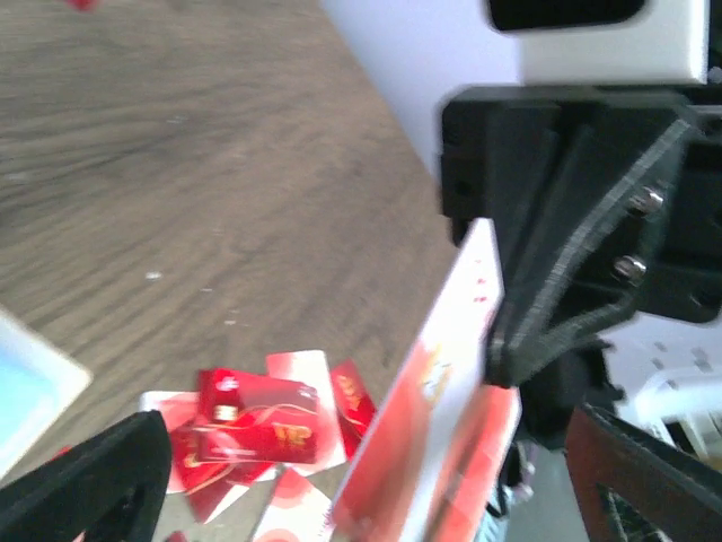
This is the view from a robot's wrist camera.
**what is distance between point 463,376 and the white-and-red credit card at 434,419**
1.1 cm

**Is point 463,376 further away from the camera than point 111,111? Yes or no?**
no

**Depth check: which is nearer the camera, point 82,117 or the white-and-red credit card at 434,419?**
the white-and-red credit card at 434,419

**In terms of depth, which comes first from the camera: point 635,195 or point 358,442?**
point 635,195

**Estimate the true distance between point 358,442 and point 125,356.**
18.7 cm

